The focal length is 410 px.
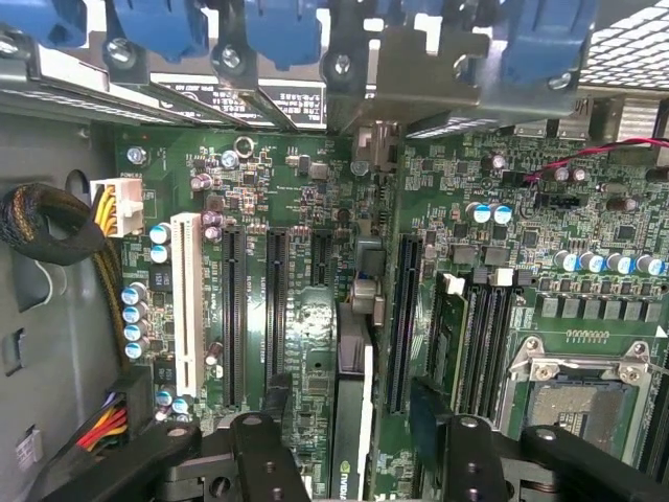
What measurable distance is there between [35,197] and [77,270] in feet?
0.157

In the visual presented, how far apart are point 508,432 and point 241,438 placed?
17.2 cm

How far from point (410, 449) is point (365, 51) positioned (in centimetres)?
20.4

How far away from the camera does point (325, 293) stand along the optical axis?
0.198 meters

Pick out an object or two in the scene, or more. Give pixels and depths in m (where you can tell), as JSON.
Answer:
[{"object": "memory stick", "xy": [448, 336], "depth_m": 0.183}, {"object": "CPU socket", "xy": [569, 392], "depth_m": 0.210}, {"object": "gpu", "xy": [352, 414]}]

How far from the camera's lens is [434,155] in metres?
0.185

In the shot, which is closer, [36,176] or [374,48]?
[374,48]

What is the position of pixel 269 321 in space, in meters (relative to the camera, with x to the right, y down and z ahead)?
(-0.031, 0.032, 0.200)

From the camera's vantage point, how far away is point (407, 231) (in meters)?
0.192

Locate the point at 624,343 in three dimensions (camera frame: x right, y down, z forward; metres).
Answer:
(0.147, 0.044, 0.206)

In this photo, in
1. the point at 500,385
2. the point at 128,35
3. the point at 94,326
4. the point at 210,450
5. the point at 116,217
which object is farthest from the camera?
the point at 500,385

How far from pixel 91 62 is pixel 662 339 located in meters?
0.261

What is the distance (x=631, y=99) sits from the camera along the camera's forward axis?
15.3 cm

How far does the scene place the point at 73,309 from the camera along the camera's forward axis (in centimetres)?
17.1

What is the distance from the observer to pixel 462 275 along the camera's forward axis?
19.3 cm

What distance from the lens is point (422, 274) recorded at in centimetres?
19.6

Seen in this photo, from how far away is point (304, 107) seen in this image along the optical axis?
18.1 centimetres

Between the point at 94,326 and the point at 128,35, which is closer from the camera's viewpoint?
the point at 128,35
